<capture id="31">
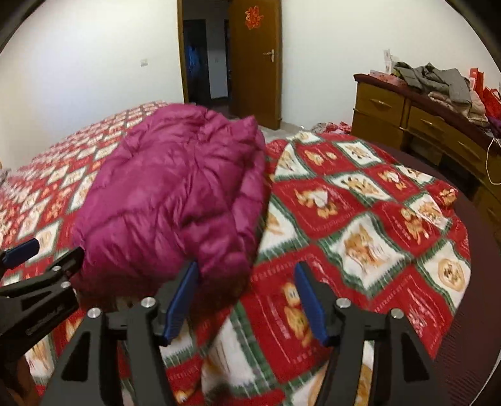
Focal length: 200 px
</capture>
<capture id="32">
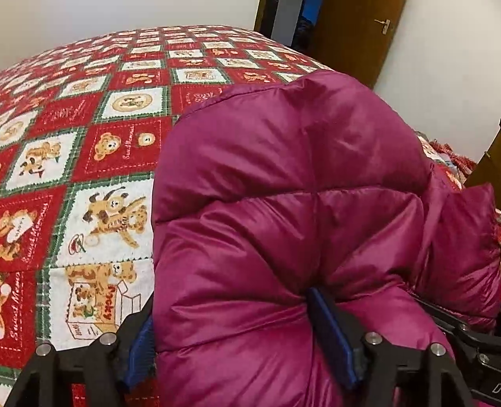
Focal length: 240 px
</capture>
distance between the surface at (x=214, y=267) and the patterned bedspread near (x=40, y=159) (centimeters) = 23
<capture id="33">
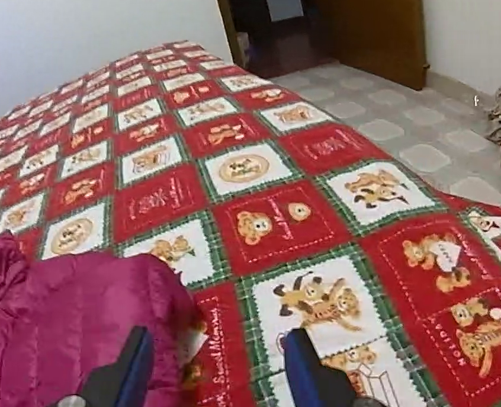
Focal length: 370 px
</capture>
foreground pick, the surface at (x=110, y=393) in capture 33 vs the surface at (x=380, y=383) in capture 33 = surface at (x=110, y=393) in capture 33
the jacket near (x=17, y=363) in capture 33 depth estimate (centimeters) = 20
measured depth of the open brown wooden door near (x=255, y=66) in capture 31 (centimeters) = 202
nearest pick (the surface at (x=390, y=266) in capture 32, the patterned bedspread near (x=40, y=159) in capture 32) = surface at (x=390, y=266) in capture 32
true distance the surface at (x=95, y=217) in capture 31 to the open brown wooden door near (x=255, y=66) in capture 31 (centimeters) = 256
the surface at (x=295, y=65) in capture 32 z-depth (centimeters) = 51
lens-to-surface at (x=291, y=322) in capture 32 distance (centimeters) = 9
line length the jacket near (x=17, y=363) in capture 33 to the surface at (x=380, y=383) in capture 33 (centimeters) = 24
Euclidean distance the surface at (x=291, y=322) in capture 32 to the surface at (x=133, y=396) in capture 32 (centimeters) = 9
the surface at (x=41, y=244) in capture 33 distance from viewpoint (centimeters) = 35
